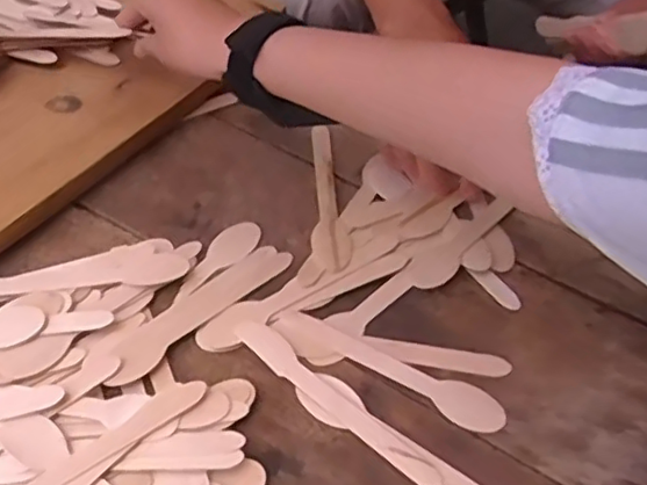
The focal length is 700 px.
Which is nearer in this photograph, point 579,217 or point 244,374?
point 579,217

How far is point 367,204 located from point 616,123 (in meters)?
0.270

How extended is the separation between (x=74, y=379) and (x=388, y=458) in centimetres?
19.8

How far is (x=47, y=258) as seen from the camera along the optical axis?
490mm

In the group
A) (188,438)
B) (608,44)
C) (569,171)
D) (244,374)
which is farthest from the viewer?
(608,44)

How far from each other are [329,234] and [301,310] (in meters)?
0.068

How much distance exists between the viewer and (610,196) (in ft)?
0.960

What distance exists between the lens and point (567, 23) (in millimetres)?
627

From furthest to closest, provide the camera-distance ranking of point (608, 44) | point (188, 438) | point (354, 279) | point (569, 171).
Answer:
point (608, 44)
point (354, 279)
point (188, 438)
point (569, 171)

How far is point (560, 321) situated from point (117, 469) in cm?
31.1

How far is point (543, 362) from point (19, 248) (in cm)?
37.7

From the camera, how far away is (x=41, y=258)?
49.0cm

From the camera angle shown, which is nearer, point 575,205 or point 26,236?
point 575,205

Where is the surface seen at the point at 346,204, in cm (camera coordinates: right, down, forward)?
(1.8, -2.9, 54.5)

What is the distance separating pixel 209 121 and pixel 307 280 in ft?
0.609

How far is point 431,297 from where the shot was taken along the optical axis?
49.6cm

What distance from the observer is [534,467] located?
42.7cm

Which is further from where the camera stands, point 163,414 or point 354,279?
point 354,279

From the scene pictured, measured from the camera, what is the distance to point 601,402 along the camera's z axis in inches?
18.10

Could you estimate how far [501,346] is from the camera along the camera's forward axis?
1.567ft

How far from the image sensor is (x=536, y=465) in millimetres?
428

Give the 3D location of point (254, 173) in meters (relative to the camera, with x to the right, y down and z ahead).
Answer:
(-0.056, -0.056, 0.564)

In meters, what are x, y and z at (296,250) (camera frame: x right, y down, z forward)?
(-0.020, 0.006, 0.517)
